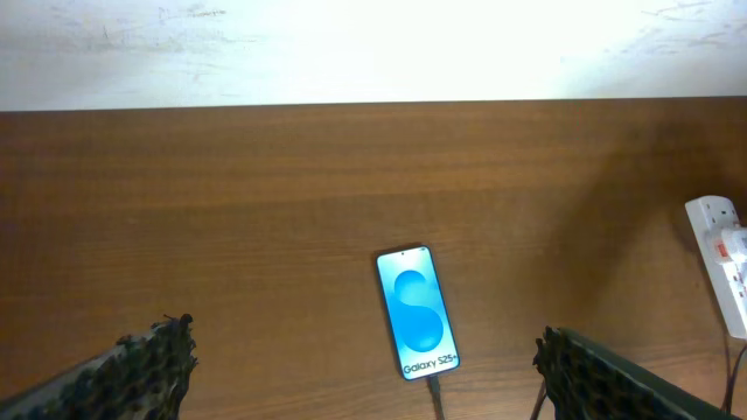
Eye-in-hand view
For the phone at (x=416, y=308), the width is 7.5cm.
